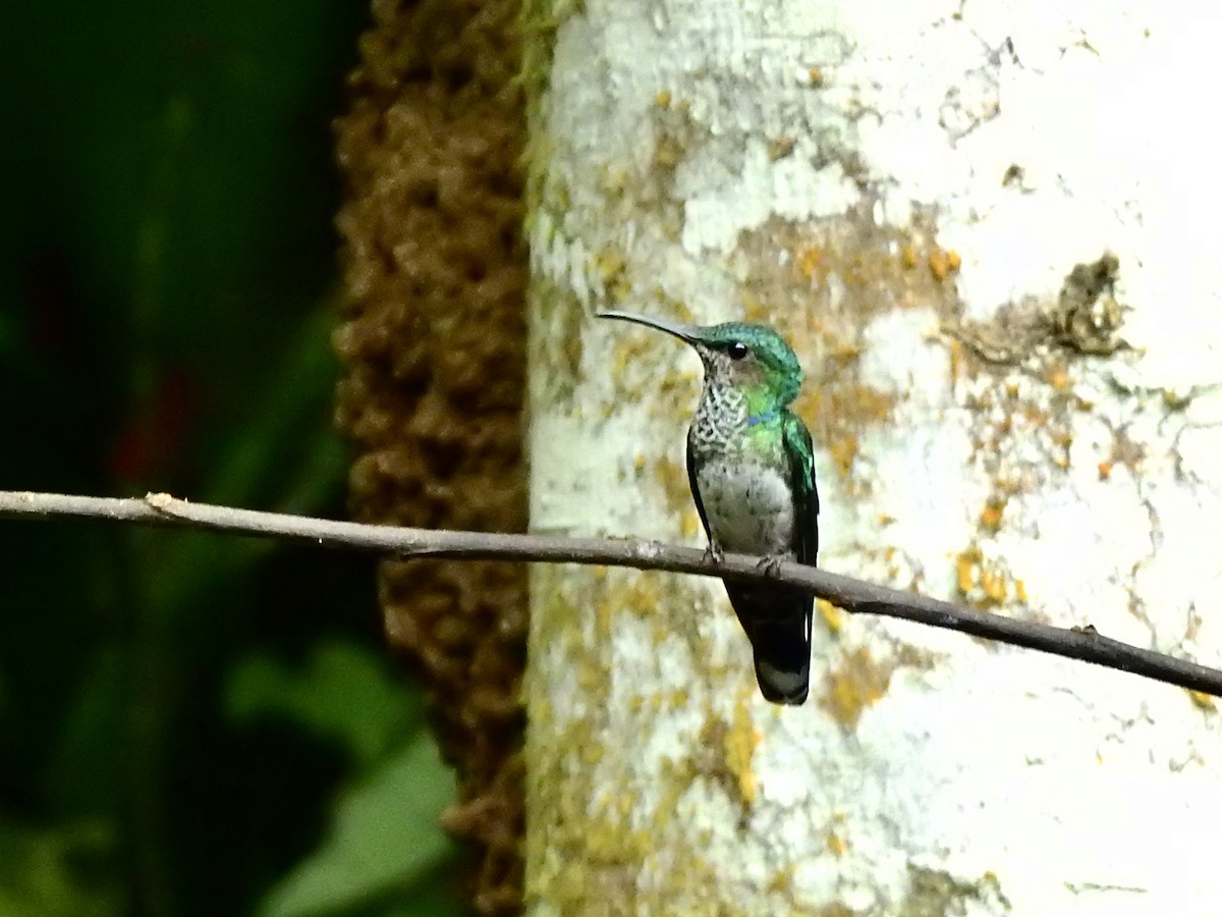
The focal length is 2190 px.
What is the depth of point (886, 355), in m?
0.471
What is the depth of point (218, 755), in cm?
71.4
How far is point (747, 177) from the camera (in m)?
0.482
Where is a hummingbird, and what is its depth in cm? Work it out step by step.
Pixel: (753, 484)
Edges: (727, 323), (793, 701)
Size in pixels = sqrt((793 - 727)^2 + (701 - 323)^2) = 384 px
Actual size: about 8.2 cm
Depth = focal length * actual size / size in pixels = 2190 * 8.2 / 384 = 46.8 cm
